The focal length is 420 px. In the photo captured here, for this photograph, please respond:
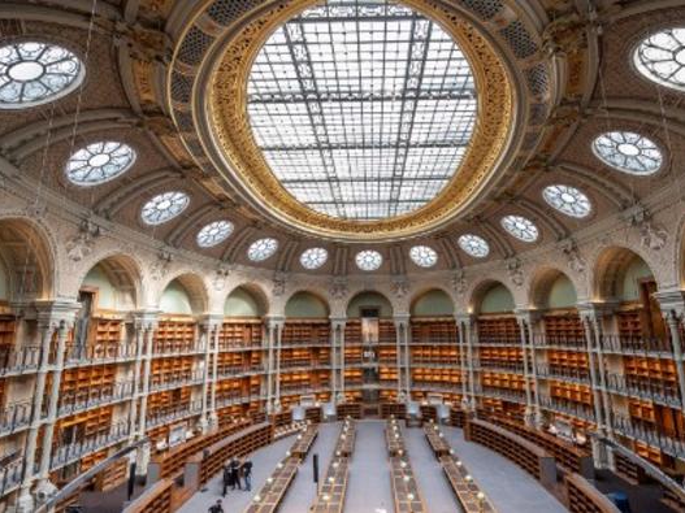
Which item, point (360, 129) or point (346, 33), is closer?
point (346, 33)

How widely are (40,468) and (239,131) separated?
39.3ft

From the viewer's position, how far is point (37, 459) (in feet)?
44.8

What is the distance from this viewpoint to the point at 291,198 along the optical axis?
19650mm

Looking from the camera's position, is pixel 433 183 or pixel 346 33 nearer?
pixel 346 33

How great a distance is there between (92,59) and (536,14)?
8.76 metres

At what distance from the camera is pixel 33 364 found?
13815 millimetres

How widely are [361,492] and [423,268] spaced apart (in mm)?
14560

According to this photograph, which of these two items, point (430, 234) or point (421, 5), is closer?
point (421, 5)

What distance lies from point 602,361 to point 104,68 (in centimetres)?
1958

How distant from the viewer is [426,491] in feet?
49.1

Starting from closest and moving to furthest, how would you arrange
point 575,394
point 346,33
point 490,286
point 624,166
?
point 346,33 → point 624,166 → point 575,394 → point 490,286

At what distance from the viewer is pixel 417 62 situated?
11516 millimetres

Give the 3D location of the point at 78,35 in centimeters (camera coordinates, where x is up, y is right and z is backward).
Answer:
(408, -485, -807)

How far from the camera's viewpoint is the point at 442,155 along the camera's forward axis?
16532 mm

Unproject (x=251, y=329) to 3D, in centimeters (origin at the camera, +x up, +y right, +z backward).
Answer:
(-443, -549, -2597)

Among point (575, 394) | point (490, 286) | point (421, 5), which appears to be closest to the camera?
point (421, 5)

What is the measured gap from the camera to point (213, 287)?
2219cm

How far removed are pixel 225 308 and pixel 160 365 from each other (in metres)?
5.36

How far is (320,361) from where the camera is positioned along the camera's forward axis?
1107 inches

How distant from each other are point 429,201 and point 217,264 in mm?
11336

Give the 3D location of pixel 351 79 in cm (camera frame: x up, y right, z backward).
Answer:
(518, 29, -1231)

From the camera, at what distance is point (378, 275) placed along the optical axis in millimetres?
27605
